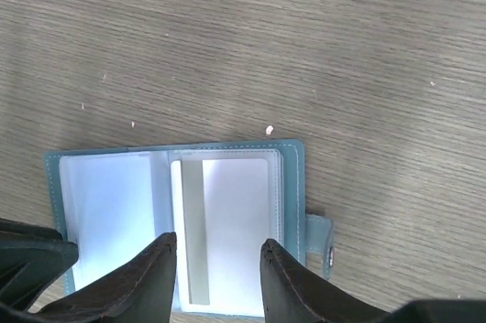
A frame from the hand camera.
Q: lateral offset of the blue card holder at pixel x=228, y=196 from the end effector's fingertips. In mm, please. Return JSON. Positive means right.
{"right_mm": 6}
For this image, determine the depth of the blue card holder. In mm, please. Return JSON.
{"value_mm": 198}
